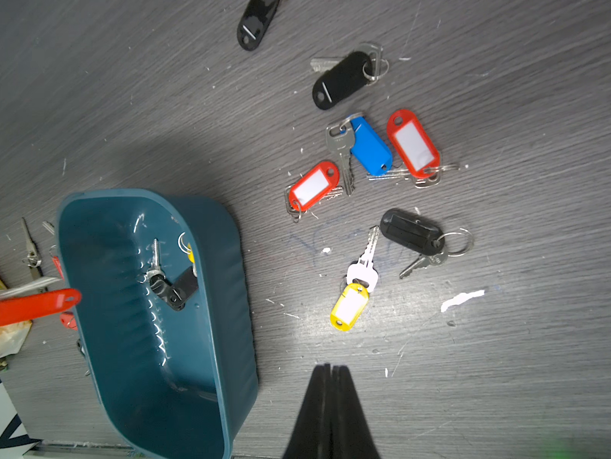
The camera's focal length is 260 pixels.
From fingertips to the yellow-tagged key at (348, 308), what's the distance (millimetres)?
130 millimeters
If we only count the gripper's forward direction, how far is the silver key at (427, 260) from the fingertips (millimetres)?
106 millimeters
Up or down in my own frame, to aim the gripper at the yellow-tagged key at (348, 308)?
down
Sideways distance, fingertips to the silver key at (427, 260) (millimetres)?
right 67 millimeters
